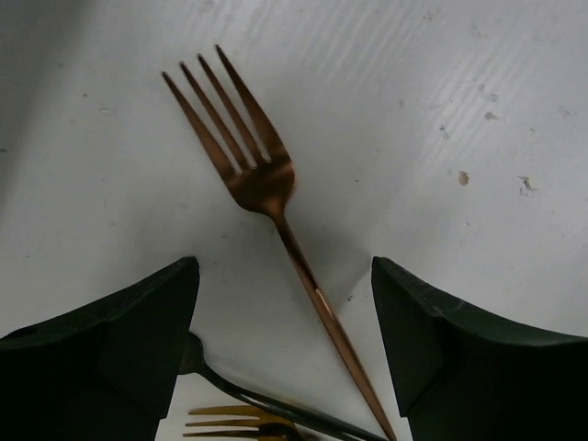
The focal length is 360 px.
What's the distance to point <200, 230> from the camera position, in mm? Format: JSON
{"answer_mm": 145}

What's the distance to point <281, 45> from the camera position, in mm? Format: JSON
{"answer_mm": 119}

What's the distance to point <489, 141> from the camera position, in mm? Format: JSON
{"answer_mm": 136}

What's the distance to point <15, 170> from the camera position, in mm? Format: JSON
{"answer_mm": 132}

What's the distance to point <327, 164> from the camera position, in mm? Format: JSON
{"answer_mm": 137}

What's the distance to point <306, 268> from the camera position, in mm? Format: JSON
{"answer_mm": 154}

